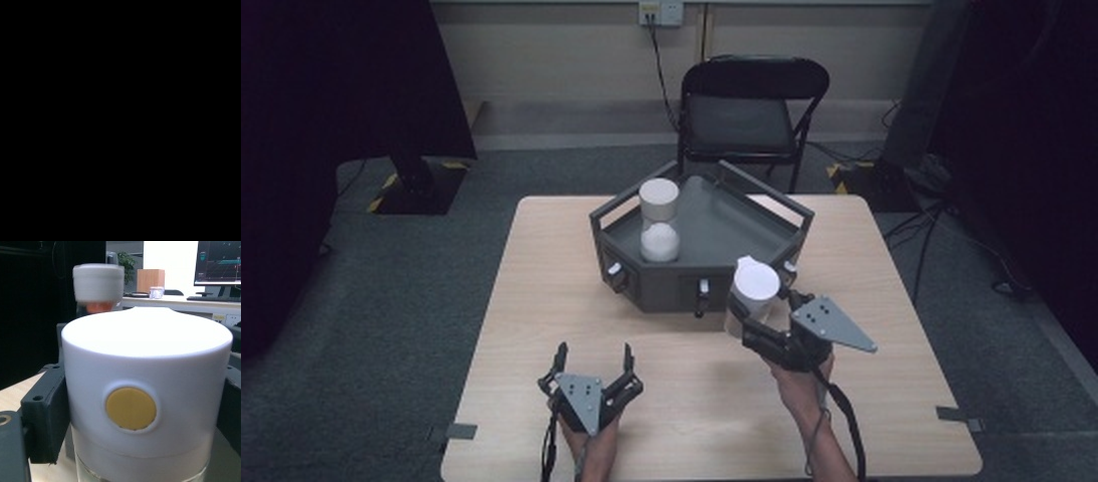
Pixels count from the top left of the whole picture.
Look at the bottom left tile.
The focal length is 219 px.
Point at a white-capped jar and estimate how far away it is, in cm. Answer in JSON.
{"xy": [146, 392], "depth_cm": 6.2}
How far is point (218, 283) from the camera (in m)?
1.669
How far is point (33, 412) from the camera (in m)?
0.071
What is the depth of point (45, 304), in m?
1.638
